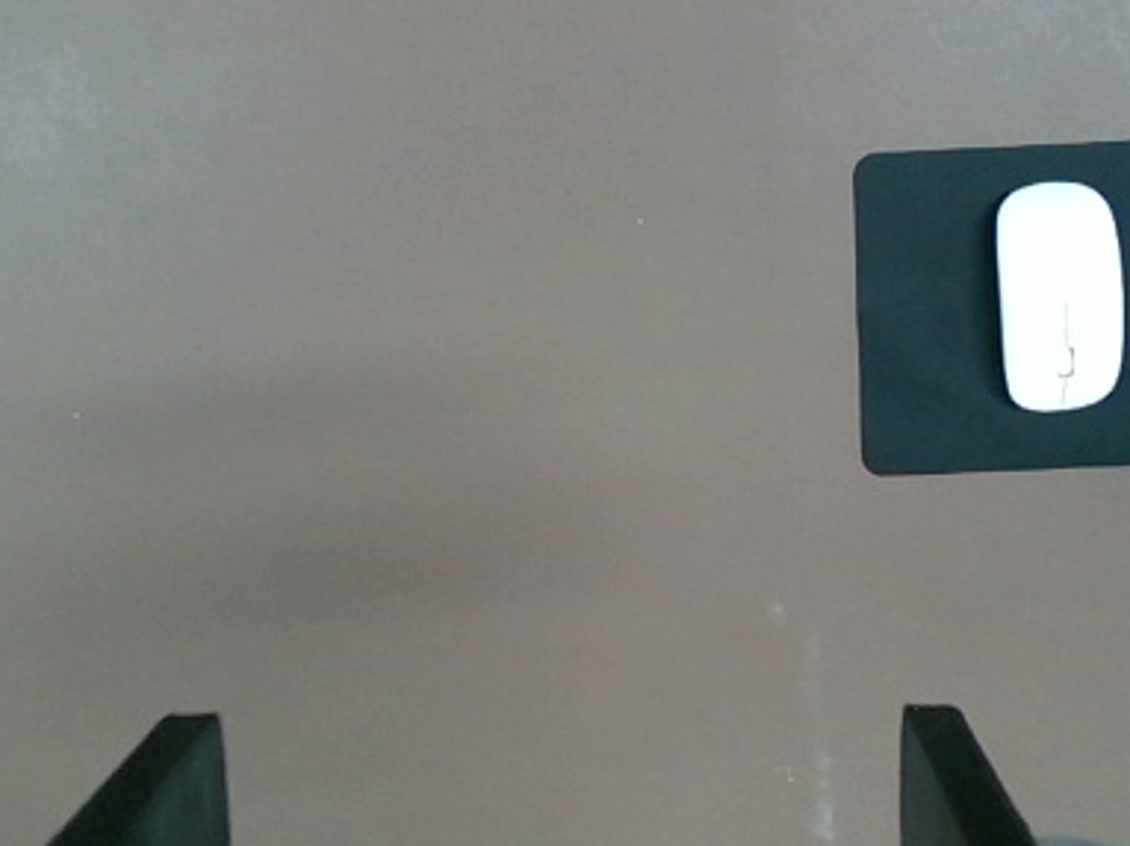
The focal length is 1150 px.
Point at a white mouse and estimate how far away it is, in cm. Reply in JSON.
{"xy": [1063, 299], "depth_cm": 54.8}
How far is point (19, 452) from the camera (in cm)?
59.2
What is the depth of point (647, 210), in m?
0.565
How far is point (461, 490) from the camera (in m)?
0.586
